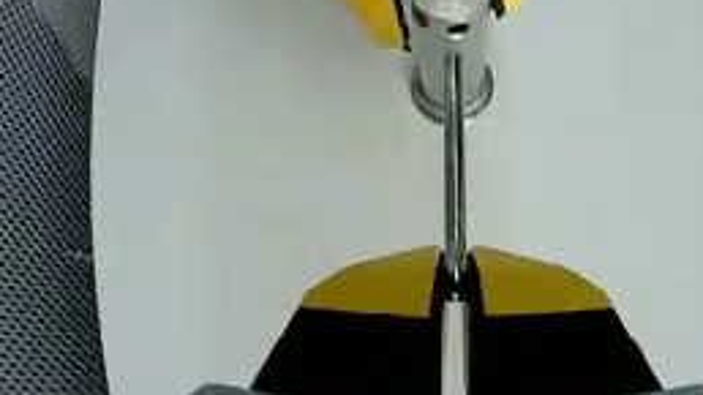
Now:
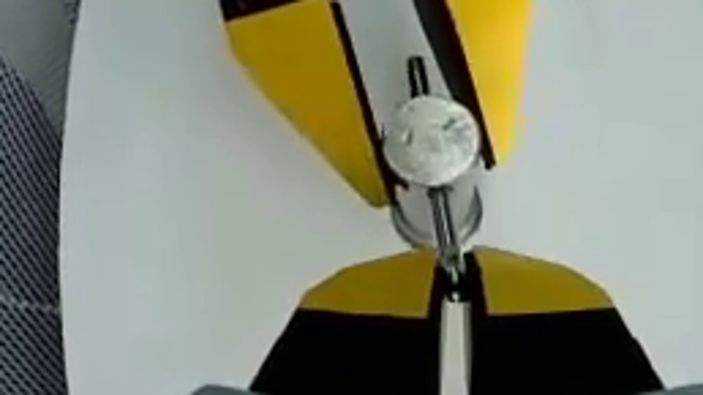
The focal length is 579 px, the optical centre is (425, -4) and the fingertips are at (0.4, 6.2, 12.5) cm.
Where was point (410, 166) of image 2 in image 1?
[429, 6]
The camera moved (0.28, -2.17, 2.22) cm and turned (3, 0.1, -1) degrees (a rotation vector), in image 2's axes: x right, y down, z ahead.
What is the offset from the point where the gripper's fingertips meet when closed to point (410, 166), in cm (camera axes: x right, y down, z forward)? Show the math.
In image 1: (429, 6)
Lens distortion: small
Corrected for the turn = (429, 6) rotated by (-3, -0.1, 1) degrees = (428, 36)
Parallax in y = 36 - 166 = -130 px
Pixels from centre = 36 - (-4) = 40 px
Depth = (focal length * move down - pixels from centre * move ahead) / parallax = (579 * (-2.17) - 40 * 2.22) / (-130) = (-1256.43 - 88.8) / (-130) = -1345.23 / (-130) = 10.3 cm
Right of the camera = (x - centre x) * depth / focal length = (410 - 425) * 10.3 / 579 = -0.3 cm
Down from the camera = (y - centre y) * depth / focal length = (166 - (-4)) * 10.3 / 579 = 3.0 cm
From the fingertips = (right, down, depth) - fingertips = (-0.3, 3.0, 10.3) - (0.4, 6.2, 12.5) = (-0.7, -3.2, -2.2) cm
Between the fingers? no
